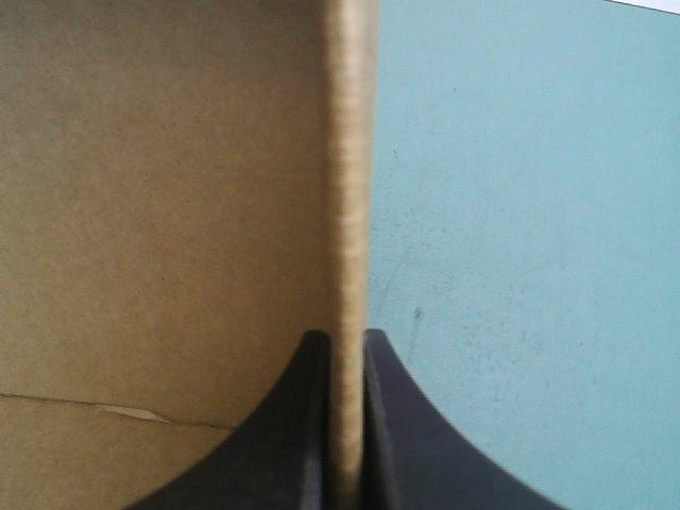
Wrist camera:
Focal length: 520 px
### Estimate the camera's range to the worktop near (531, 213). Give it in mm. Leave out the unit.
454

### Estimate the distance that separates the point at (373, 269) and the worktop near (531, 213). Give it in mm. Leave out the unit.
147

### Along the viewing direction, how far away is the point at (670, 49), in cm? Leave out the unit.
51.2

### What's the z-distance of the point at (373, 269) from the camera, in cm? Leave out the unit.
43.3

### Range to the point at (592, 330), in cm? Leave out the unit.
42.5

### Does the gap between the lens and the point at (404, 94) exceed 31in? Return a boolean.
false

